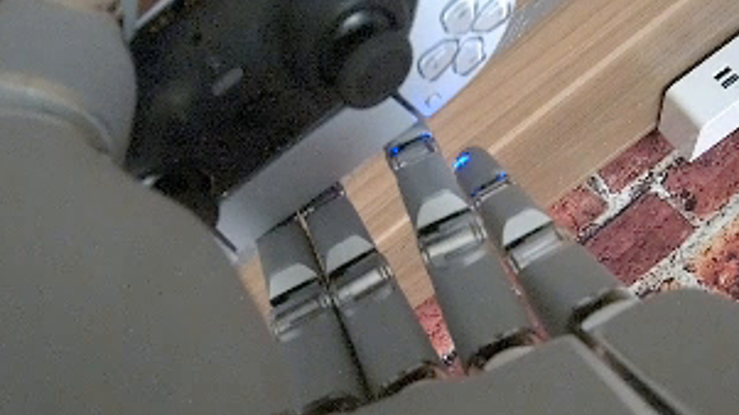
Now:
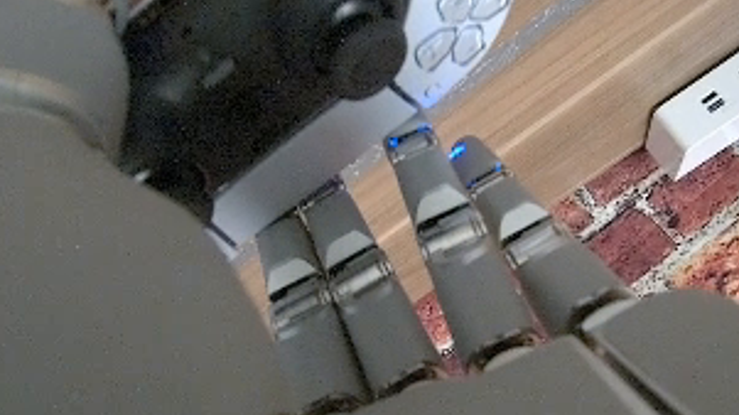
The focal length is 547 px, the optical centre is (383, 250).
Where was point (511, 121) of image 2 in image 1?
[519, 104]
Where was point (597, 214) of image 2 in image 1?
[612, 200]
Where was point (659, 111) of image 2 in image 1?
[671, 90]
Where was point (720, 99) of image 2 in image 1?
[734, 74]
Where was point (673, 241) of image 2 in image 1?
[691, 224]
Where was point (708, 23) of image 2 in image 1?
out of view
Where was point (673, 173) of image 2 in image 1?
[688, 154]
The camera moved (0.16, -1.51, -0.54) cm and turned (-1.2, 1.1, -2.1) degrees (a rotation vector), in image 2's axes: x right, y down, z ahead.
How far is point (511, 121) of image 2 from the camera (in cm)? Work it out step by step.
Match in image 1: (519, 104)
Lens distortion: small, but non-square pixels can throw off triangulation
Estimated depth ≈ 38.7 cm
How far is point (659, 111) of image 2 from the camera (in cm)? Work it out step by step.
Match in image 1: (671, 90)
Lens distortion: small, but non-square pixels can throw off triangulation
Estimated depth ≈ 48.4 cm
